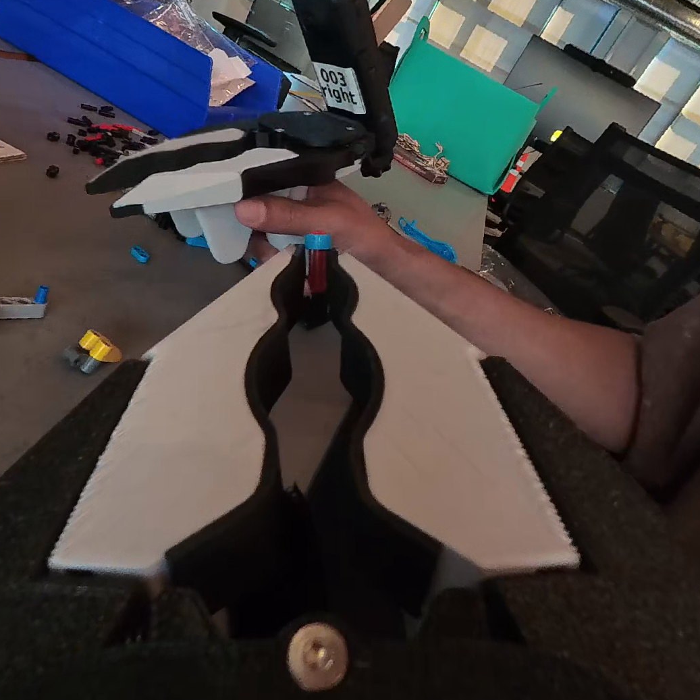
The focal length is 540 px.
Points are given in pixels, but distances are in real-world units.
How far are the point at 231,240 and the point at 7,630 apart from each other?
0.263m

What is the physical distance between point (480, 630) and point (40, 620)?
1.84 inches

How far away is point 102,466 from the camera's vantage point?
0.075m

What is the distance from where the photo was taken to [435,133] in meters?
1.435

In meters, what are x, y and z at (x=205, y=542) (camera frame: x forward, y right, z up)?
(0.067, -0.018, -0.023)

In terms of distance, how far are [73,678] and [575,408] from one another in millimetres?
420

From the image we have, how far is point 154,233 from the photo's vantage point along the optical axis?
39.8 cm

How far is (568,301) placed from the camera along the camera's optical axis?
1.382 metres

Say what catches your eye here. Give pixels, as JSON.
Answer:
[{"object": "blue cap", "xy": [319, 244]}]

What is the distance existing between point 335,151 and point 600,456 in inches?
10.26

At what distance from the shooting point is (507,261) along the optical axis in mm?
1459

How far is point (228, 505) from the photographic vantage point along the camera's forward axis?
71 mm

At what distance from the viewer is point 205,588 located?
0.229 ft

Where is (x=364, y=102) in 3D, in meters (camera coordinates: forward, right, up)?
(0.319, 0.009, 0.152)

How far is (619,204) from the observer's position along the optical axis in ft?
4.655
